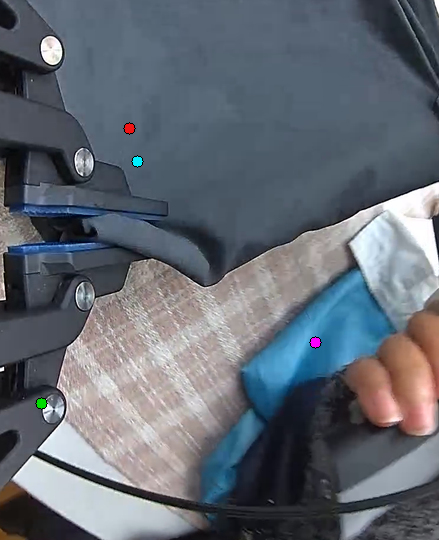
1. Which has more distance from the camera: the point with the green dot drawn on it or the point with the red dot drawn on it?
The point with the red dot drawn on it.
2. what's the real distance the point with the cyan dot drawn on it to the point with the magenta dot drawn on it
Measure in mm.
Around 157 mm.
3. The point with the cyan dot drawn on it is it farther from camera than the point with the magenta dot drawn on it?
No.
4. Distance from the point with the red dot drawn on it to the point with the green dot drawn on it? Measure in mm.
Around 111 mm.
